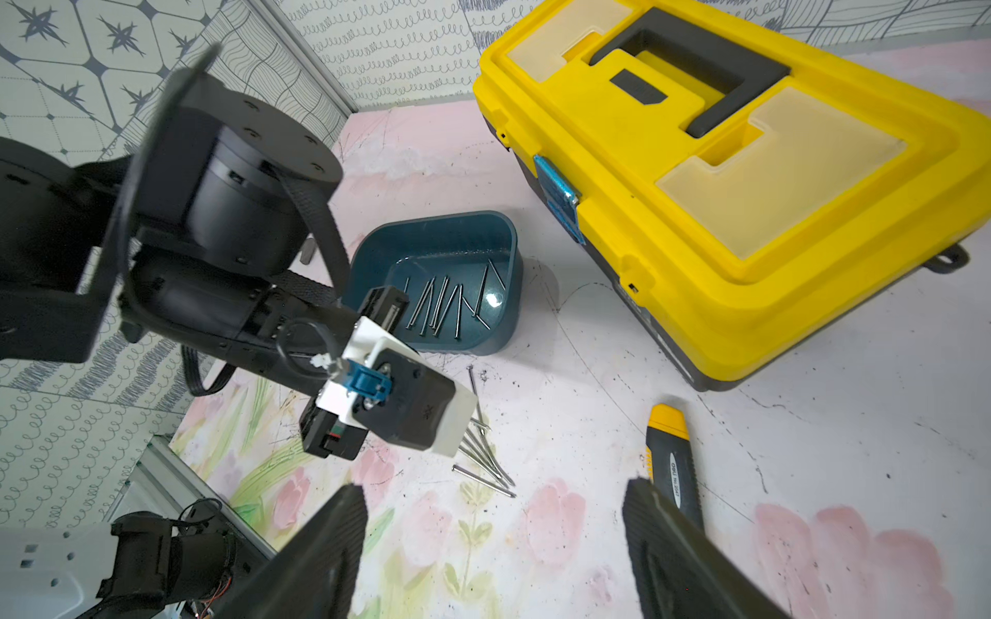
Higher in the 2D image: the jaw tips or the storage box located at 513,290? The storage box located at 513,290.
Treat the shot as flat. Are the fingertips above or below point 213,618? Above.
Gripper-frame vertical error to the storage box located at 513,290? Down by 7.2 cm.
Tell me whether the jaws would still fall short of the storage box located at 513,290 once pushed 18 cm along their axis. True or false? True.
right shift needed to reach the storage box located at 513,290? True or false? True.
